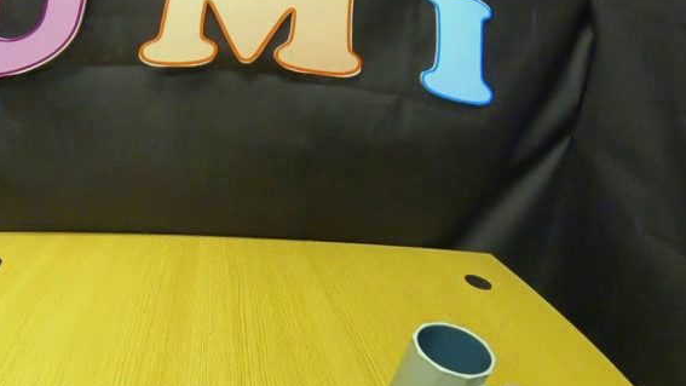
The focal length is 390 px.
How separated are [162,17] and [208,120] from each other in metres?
0.220

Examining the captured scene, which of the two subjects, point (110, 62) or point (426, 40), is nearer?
point (110, 62)

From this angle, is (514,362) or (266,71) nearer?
(514,362)

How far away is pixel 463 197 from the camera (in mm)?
805

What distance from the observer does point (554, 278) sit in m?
0.835

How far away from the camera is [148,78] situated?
54.3 cm

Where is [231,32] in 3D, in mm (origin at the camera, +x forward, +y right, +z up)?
(573, -160, 311)

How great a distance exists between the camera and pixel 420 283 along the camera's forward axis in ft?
2.093

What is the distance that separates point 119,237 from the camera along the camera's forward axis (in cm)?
58.9

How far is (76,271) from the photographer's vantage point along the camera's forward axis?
0.449 metres

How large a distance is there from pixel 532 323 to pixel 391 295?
0.263 m

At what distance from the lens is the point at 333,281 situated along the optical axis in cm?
58.3

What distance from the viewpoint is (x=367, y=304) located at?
1.745ft

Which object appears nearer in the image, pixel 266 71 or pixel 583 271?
pixel 266 71

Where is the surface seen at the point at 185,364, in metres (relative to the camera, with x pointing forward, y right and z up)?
(0.328, -0.156, -0.192)

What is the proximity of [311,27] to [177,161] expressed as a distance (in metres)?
0.349

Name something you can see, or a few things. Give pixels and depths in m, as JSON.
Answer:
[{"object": "pale blue cup", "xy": [437, 381], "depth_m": 0.255}, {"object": "wooden desktop", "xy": [74, 357], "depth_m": 0.288}]

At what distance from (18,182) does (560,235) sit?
1122mm
